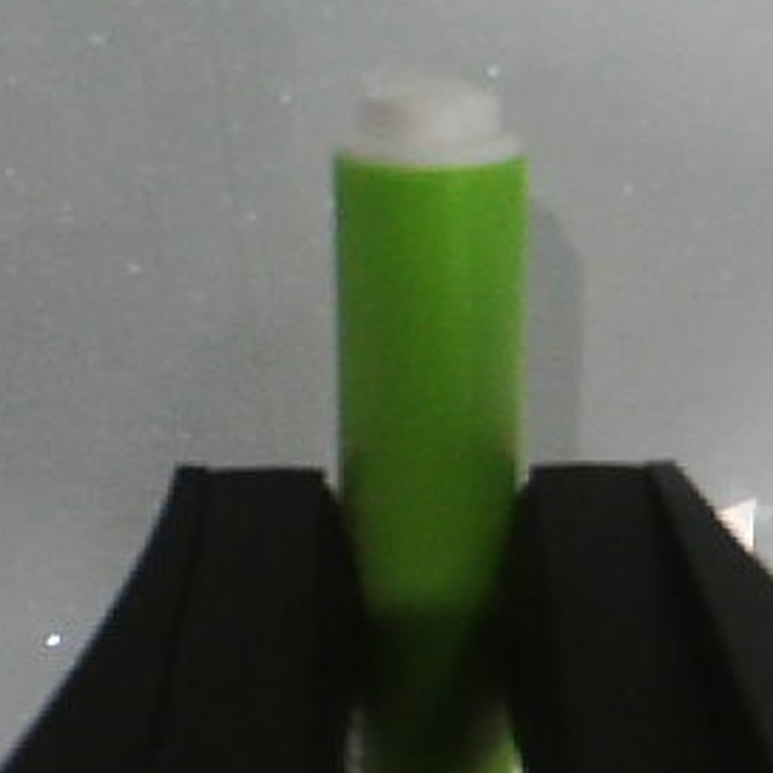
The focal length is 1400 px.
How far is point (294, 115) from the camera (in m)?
0.135
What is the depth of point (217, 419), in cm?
13.9
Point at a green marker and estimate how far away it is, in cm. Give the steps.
Pixel: (430, 183)
Opposite edges: (345, 497), (512, 497)
Span in pixels = 512 - 345 = 167 px
Physical span ≈ 1.3 cm
Distance from the camera = focal length · physical span / span in pixels = 1400 · 1.3 / 167 = 10.9 cm
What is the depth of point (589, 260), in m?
0.139
